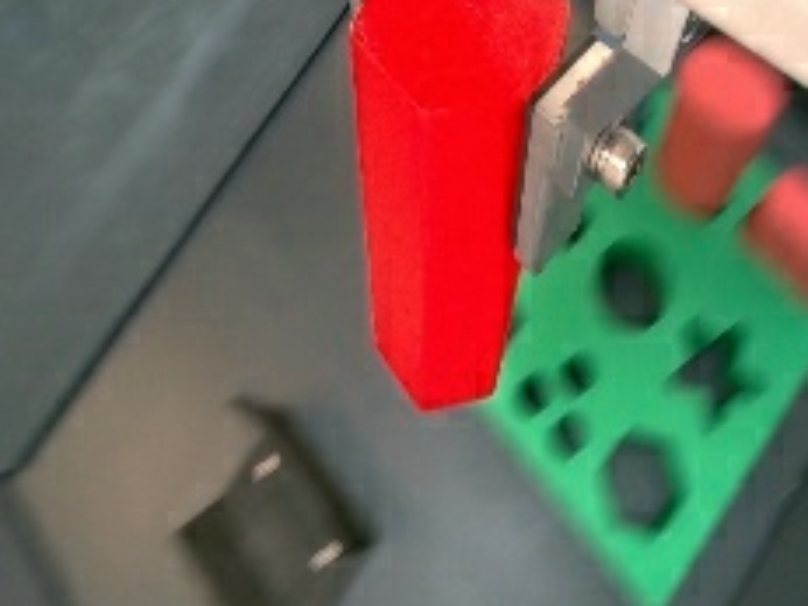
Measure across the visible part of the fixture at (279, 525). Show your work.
Real size ≈ 11.4 cm
Edge pixels: (207, 577), (335, 486)
Apparent size = √((335 - 207)² + (577 - 486)²) = 157 px
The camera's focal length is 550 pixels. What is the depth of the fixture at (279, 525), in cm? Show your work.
Depth = focal length × real size / apparent size = 550 × 11.4 / 157 = 39.9 cm
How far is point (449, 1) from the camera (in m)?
0.13
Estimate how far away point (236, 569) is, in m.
0.43
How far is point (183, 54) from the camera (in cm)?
49.9
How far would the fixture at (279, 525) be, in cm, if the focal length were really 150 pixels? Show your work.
Depth = focal length × real size / apparent size = 150 × 11.4 / 157 = 10.9 cm
